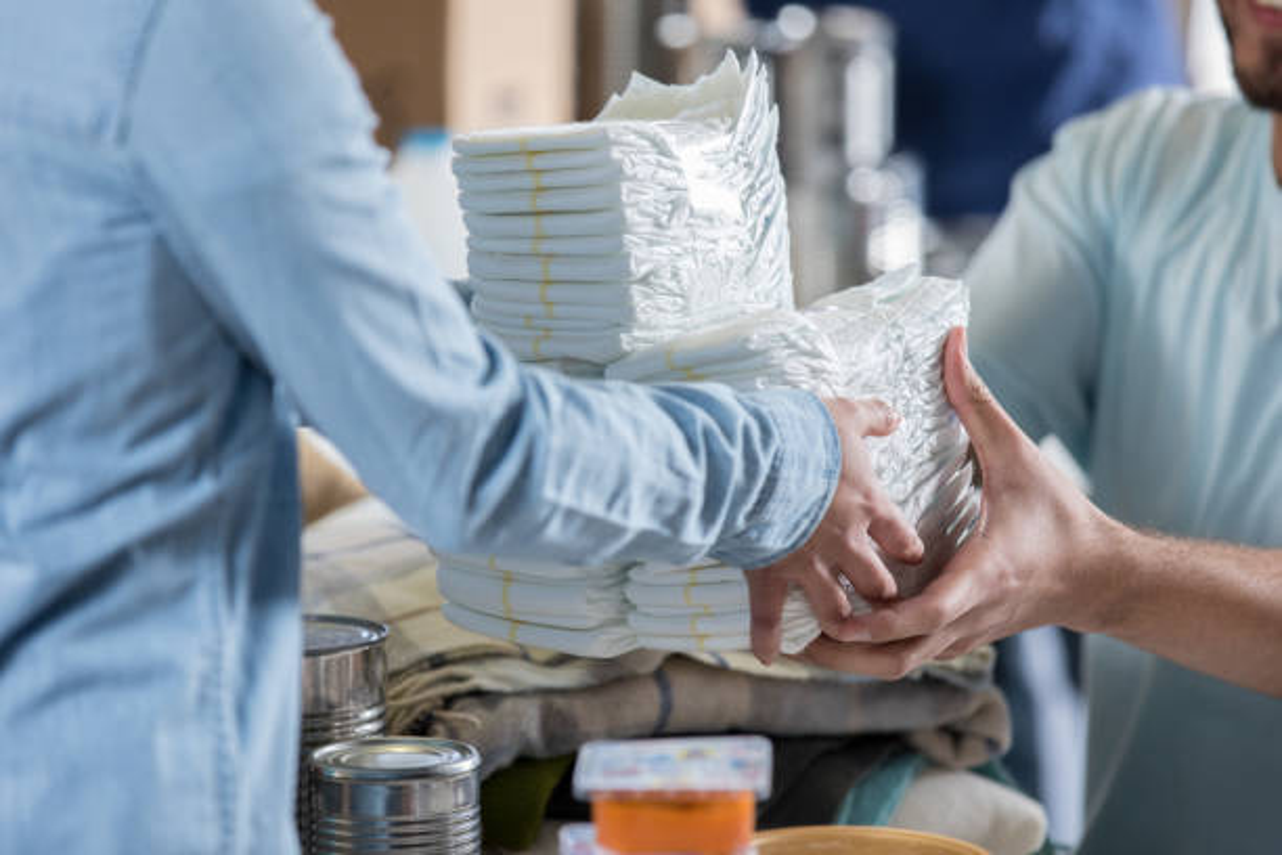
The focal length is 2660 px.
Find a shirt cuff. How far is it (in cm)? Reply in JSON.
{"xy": [788, 478], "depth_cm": 134.9}
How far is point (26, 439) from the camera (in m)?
1.244
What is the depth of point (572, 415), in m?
1.272
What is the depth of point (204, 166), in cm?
118.6
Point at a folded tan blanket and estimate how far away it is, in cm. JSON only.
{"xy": [484, 669], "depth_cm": 159.4}
